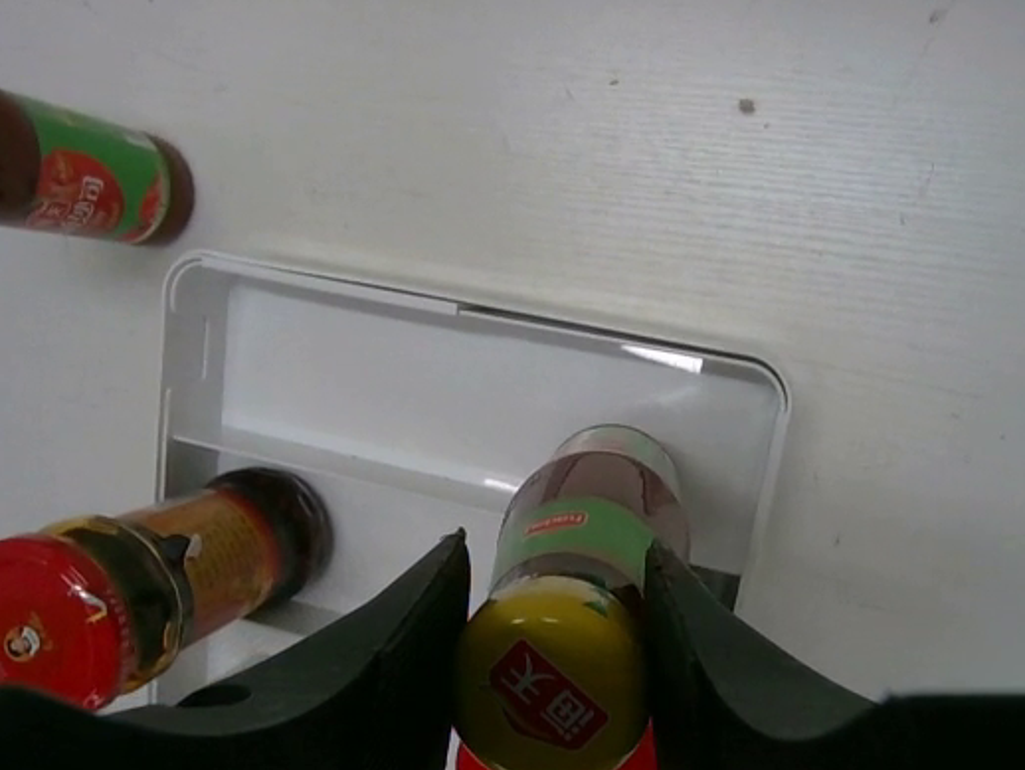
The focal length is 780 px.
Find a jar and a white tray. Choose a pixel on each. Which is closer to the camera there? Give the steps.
Jar: pixel (82, 608), depth ~ 24.7 cm
White tray: pixel (416, 404), depth ~ 35.5 cm
Comparison: 24.7 < 35.5
Answer: jar
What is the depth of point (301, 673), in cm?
8.2
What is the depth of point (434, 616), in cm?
11.0
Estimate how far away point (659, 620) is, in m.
0.11
